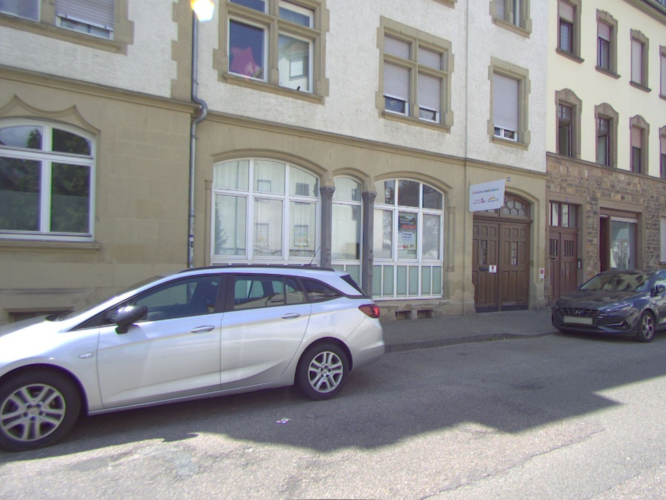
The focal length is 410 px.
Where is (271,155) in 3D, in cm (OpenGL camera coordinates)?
(-134, 197, -895)

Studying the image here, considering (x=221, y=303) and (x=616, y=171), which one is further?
(x=616, y=171)

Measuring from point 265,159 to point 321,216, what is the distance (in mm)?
1756

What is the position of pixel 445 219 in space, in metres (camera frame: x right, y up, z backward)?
(3.09, 0.81, -11.21)

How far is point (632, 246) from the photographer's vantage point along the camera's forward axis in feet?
53.3

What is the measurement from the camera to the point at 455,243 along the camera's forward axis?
11237 mm

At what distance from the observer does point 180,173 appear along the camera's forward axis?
758 cm

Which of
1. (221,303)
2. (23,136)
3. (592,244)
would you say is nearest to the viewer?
(221,303)

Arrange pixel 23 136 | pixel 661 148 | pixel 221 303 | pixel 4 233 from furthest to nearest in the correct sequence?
pixel 661 148
pixel 23 136
pixel 4 233
pixel 221 303

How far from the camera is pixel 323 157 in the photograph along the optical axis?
9.30 metres

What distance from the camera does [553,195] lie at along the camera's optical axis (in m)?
13.5

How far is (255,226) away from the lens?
9086 mm

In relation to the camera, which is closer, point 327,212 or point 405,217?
point 327,212

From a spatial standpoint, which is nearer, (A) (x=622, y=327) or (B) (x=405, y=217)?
(A) (x=622, y=327)

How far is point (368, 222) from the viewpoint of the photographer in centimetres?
986

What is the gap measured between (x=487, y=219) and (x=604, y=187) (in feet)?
20.5

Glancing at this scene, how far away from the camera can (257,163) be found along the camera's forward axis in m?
9.17

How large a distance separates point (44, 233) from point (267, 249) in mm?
4112

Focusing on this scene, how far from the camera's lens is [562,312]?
8.59 metres

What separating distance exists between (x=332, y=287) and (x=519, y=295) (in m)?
10.0

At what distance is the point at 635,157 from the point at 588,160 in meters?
3.71

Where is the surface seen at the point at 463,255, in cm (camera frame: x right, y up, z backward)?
(361, -15, -1130)

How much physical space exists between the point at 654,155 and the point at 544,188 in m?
7.48
